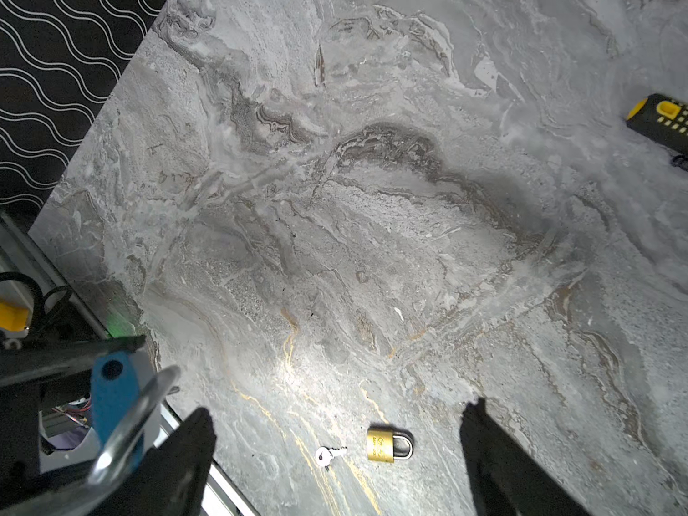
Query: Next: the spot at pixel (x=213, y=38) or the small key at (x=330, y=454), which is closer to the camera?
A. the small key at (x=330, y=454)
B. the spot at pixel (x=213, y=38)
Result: A
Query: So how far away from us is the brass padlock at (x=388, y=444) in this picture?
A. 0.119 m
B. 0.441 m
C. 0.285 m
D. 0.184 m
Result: C
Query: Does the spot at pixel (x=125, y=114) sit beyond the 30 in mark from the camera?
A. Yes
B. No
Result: B
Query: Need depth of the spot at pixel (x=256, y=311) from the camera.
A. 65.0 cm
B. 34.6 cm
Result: B
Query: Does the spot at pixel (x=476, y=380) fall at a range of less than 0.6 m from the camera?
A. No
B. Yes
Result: B
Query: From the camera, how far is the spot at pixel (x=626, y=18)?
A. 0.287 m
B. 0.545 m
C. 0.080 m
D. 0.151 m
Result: A
